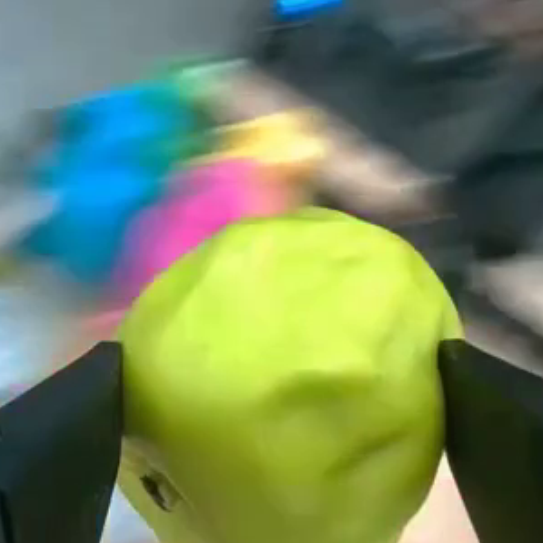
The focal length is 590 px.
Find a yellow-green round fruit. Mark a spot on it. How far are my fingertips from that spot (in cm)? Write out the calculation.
Where the fingertips would meet: pixel (284, 368), depth ~ 11.0 cm
Yellow-green round fruit: pixel (285, 332), depth ~ 9.0 cm
Forward = object depth - fingertip depth = 9.0 - 11.0 = -2.0 cm
Right of the fingertips ~ -0.2 cm
Down from the fingertips ~ -0.9 cm
Straight-line distance = sqrt(forward**2 + right**2 + down**2) = sqrt((-2.0)**2 + (-0.2)**2 + (-0.9)**2) = 2.2 cm
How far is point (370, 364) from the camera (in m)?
0.088
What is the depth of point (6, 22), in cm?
224.9
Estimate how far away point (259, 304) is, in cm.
9.4
